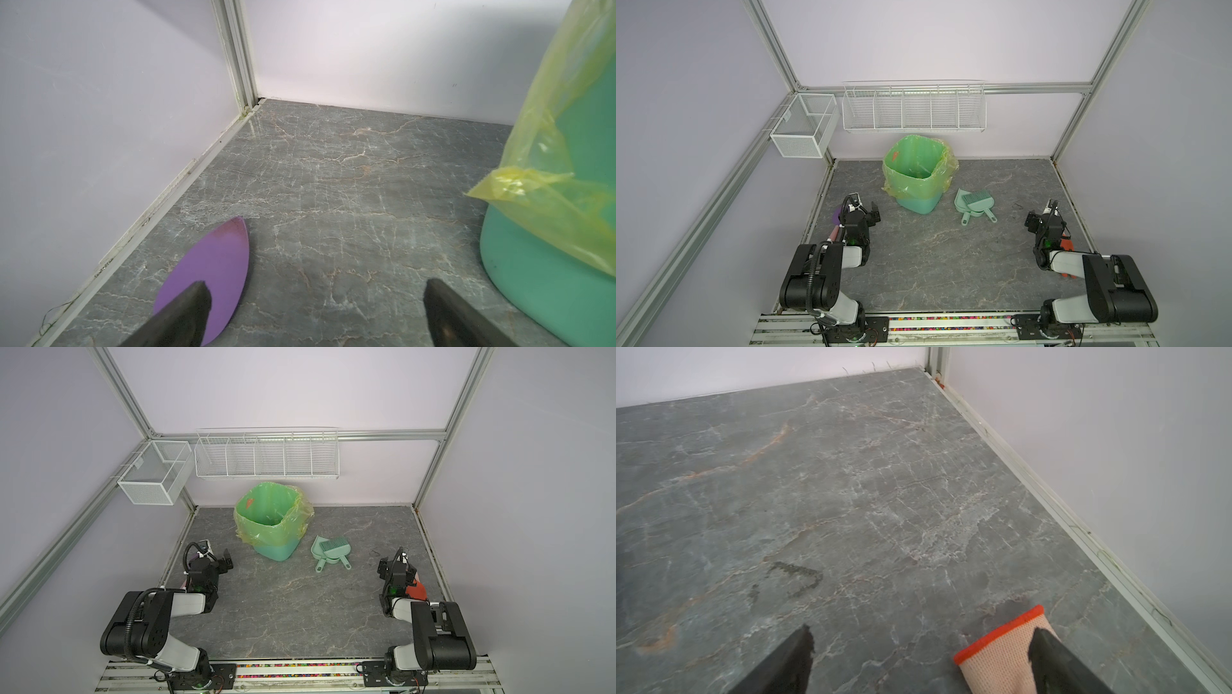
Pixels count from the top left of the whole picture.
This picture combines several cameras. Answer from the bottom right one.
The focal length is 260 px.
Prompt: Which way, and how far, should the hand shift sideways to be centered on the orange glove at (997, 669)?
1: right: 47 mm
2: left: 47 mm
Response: 1

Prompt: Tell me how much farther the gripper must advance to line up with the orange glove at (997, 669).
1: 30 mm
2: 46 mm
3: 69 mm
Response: 1

